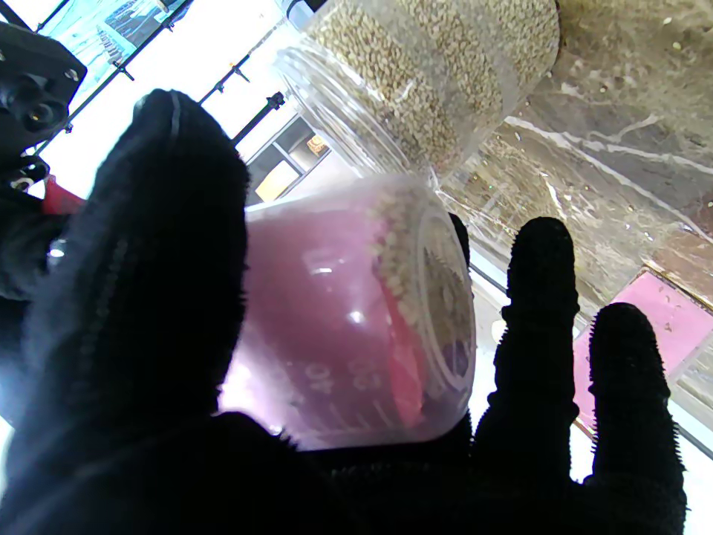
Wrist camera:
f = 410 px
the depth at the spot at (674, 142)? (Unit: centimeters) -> Around 14.7 cm.
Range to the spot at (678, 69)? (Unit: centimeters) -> Approximately 12.3 cm.
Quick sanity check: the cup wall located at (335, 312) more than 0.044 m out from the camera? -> Yes.
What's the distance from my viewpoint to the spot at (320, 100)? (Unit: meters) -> Looks like 0.156 m.
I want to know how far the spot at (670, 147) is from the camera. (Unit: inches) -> It's about 5.9 in away.
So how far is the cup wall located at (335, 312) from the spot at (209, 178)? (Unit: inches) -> About 1.4 in.
